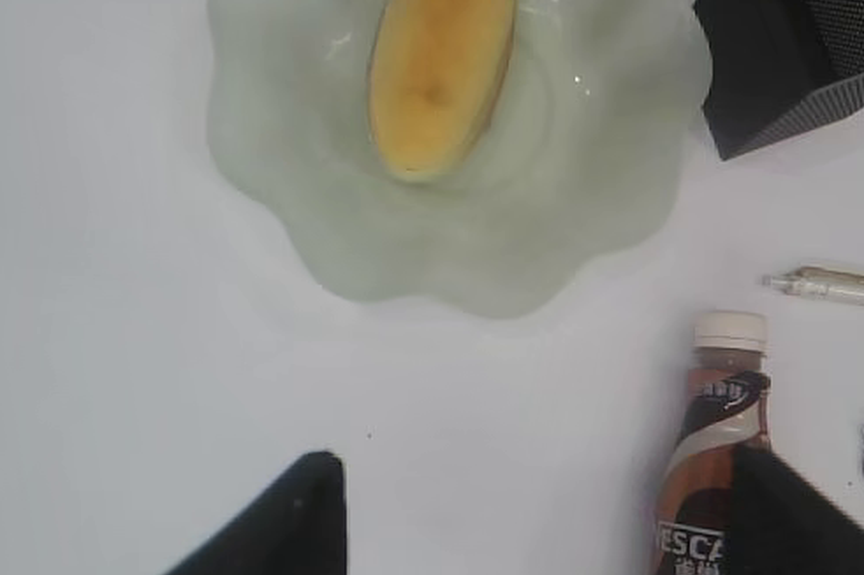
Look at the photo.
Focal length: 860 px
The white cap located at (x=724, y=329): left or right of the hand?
Relative to the gripper, the white cap located at (x=724, y=329) is on the right.
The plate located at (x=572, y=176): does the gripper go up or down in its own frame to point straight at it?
To aim directly at the plate located at (x=572, y=176), the end effector must shift, in its own frame, down.
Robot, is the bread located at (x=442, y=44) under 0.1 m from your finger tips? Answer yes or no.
No
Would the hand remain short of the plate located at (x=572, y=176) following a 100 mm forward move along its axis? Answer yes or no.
Yes
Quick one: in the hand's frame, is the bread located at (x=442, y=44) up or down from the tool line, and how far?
The TCP, moving up or down in the gripper frame to center on the bread located at (x=442, y=44), needs to go 37 mm up.
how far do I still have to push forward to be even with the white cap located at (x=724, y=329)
For the fingertips to be even with the white cap located at (x=724, y=329), the arm must advance 253 mm.
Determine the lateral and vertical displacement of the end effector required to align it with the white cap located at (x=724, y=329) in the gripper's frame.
To center the white cap located at (x=724, y=329) on the tool axis, the gripper moves 87 mm to the right and 85 mm down.
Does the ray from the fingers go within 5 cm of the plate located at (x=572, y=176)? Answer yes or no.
Yes
